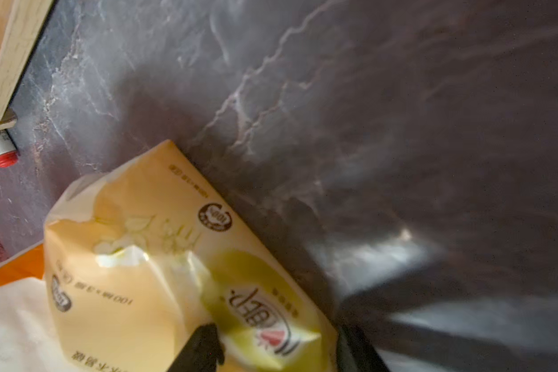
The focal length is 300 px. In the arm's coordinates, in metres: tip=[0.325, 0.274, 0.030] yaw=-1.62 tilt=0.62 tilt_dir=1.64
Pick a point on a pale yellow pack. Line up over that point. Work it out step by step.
Pale yellow pack: at (146, 281)
Spot straight below the gripper: (274, 343)
Error right in the picture ≈ -0.030 m
Error up in the picture ≈ 0.025 m
Picture right, in the arm's axes = (cos(yaw), sin(yaw)) = (cos(-1.62), sin(-1.62)) = (-0.049, -0.999)
Picture up, in the arm's axes = (-sin(yaw), cos(yaw)) = (0.999, -0.049)
Move = error right × picture right + error up × picture up = -0.030 × (-0.049, -0.999) + 0.025 × (0.999, -0.049) = (0.026, 0.029) m
New position = tip + move = (0.325, 0.274) + (0.026, 0.029) = (0.351, 0.303) m
Length of the move = √(0.026² + 0.029²) = 0.039 m
Already lined up (within 0.02 m)? 0.039 ≥ 0.02, so no
